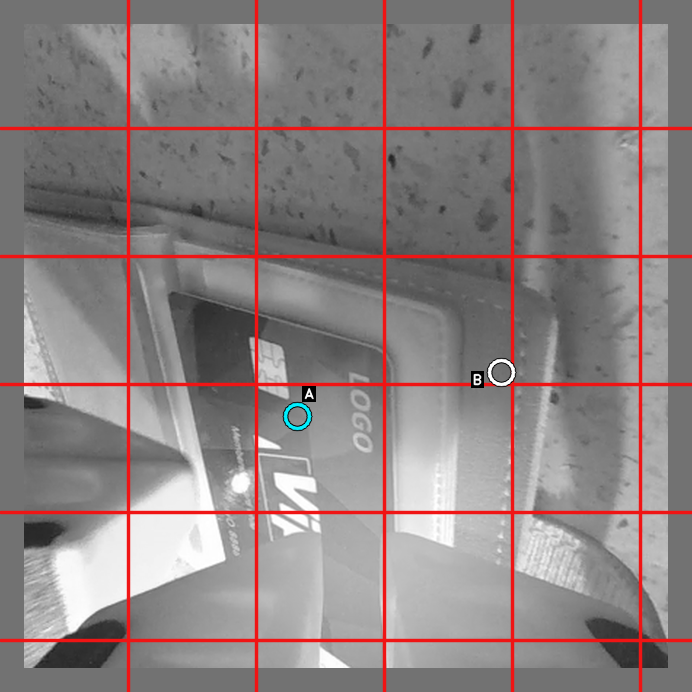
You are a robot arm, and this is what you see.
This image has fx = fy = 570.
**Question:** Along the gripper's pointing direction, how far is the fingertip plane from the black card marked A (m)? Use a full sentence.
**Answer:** Counting only the direction the gripper points, the black card marked A is ahead of the jaw tips by 0.020 meters.

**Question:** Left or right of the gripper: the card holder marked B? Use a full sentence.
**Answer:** In this image, the card holder marked B sits on the gripper's right.

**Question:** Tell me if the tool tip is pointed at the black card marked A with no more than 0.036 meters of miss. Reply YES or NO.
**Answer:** YES.

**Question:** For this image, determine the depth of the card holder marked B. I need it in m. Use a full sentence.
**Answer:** The card holder marked B has a depth from the camera of 0.078 meters.

